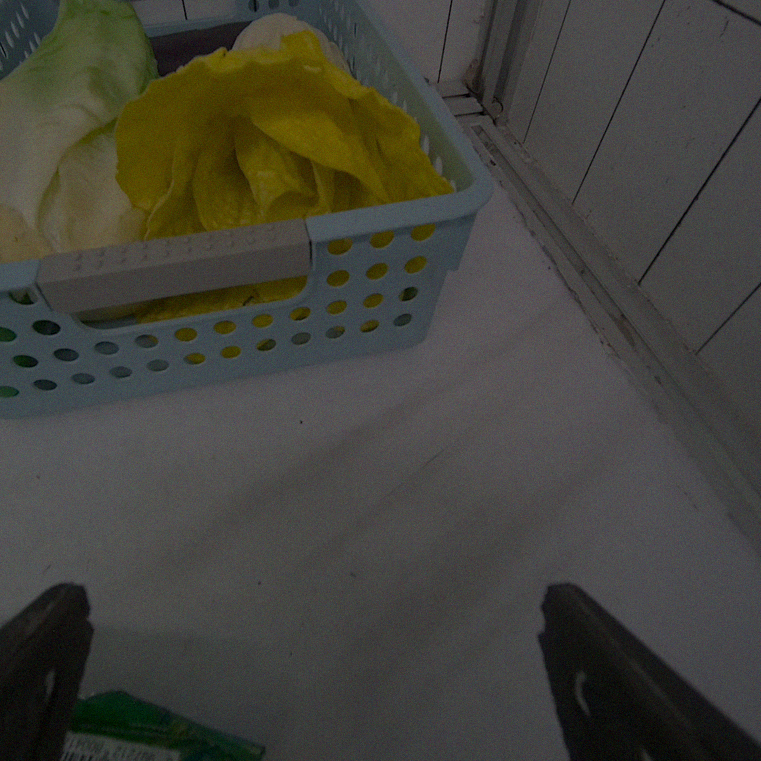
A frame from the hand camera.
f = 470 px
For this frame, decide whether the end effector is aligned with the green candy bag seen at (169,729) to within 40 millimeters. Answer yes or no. no
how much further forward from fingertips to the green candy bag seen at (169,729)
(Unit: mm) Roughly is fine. approx. 11 millimeters
